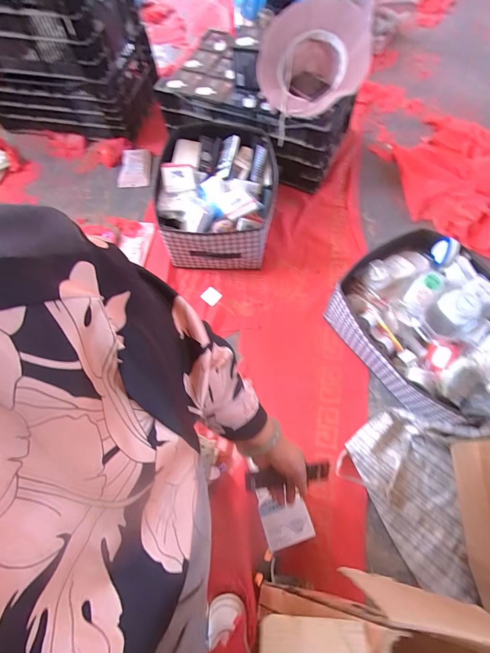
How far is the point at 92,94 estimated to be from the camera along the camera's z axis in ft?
3.896

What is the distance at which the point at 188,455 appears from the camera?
24.1 cm

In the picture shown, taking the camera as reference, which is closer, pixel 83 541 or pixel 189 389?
pixel 83 541

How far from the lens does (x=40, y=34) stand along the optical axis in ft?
3.608

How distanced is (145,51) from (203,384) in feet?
5.843

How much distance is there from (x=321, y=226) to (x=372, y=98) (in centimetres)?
68.7

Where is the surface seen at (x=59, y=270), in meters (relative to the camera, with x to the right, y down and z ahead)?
(-0.088, -0.027, 0.149)

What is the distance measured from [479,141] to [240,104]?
85.7 centimetres

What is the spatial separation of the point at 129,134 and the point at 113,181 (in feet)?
0.685

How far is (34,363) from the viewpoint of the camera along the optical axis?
0.135 m

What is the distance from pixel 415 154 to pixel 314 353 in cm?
89.9

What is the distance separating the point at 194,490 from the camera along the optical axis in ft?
0.804

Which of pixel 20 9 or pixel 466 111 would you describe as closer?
pixel 20 9

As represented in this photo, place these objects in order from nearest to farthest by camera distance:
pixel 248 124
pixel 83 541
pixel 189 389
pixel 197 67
pixel 83 541 < pixel 189 389 < pixel 248 124 < pixel 197 67

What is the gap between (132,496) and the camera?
7.42 inches

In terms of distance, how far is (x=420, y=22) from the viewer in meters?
1.451

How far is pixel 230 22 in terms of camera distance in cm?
180.5

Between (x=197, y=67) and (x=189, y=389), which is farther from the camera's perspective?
(x=197, y=67)

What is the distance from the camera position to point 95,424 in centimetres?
16.1

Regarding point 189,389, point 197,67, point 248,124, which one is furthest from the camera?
point 197,67

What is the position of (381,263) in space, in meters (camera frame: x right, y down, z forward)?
(0.340, -0.157, 0.777)

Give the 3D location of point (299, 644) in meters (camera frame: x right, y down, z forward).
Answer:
(0.043, 0.253, 0.248)

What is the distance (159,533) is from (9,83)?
69.65 inches
